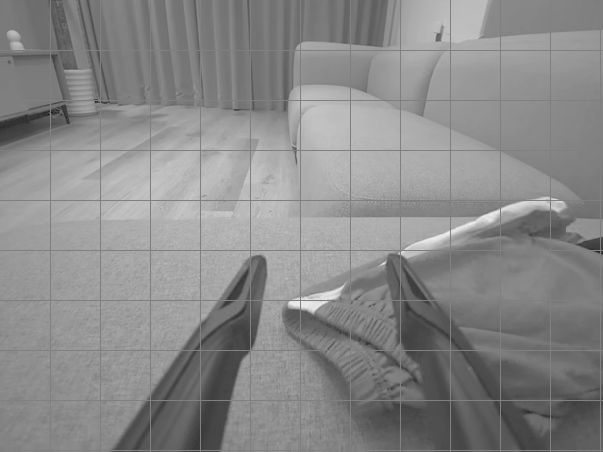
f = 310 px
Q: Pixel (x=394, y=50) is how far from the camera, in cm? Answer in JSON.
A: {"estimate_cm": 201.6}
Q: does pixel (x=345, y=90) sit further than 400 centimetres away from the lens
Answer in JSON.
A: {"estimate": false}
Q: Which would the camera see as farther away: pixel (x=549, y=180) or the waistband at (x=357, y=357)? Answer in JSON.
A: {"estimate": "pixel (x=549, y=180)"}
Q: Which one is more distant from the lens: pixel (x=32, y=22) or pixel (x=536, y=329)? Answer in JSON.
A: {"estimate": "pixel (x=32, y=22)"}
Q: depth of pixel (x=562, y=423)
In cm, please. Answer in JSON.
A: {"estimate_cm": 14.3}
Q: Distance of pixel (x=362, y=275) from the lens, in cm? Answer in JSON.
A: {"estimate_cm": 21.0}
